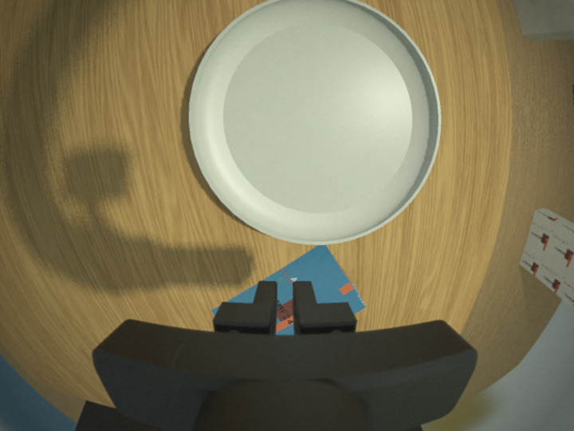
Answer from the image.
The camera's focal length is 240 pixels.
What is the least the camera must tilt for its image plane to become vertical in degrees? 67
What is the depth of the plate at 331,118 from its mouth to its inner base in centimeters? 1.1
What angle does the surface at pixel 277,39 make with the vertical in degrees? 90
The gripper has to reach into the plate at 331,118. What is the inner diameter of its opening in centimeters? 16.1
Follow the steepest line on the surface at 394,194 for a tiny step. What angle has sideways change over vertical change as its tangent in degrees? 65
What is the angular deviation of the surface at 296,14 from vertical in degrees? 68
